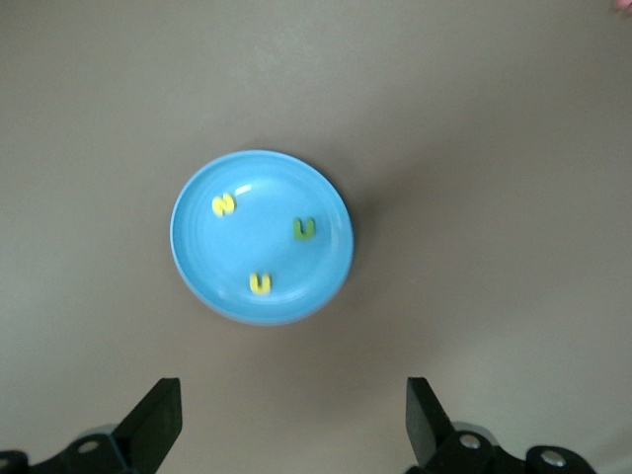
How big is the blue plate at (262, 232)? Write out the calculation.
Physical span ≈ 19.8 cm
Opposite edges: (171, 237), (353, 237)
Apparent span = 353 − 171 = 182 px
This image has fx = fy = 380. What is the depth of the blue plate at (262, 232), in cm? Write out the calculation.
Distance = focal length × physical span / apparent span = 380 × 19.8 / 182 = 41.3 cm
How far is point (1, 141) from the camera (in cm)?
40.1
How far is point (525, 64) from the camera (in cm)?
38.3
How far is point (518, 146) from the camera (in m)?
0.41
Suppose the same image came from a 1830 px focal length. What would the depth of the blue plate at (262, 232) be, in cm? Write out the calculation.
Distance = focal length × physical span / apparent span = 1830 × 19.8 / 182 = 199.1 cm
